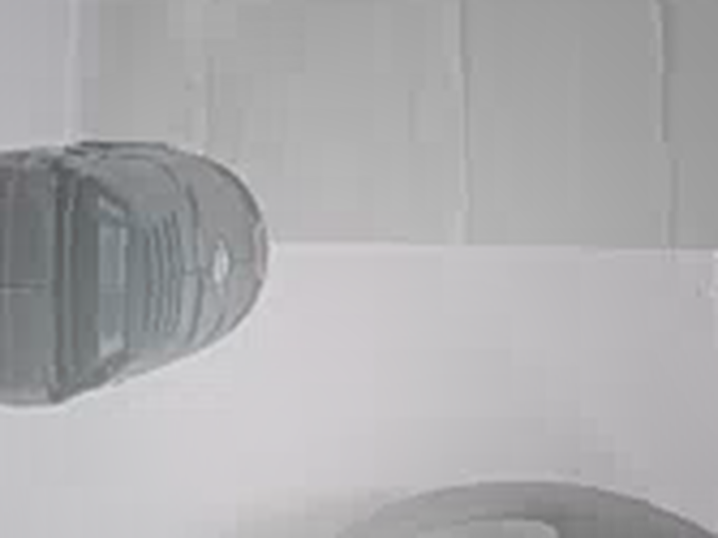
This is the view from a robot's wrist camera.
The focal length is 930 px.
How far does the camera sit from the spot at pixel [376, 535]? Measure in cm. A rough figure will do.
37 centimetres
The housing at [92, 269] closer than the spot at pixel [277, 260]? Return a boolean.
True
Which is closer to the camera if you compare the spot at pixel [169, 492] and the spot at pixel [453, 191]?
The spot at pixel [169, 492]
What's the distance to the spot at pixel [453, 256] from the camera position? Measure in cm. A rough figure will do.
44 centimetres
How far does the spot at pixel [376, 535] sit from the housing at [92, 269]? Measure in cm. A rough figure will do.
26 centimetres
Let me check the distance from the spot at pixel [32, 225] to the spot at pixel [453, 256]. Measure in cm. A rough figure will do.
31 centimetres
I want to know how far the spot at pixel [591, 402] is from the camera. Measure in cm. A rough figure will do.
44 centimetres
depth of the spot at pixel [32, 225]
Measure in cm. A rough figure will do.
14 centimetres
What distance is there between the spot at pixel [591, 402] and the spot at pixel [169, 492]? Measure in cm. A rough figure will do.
20 centimetres
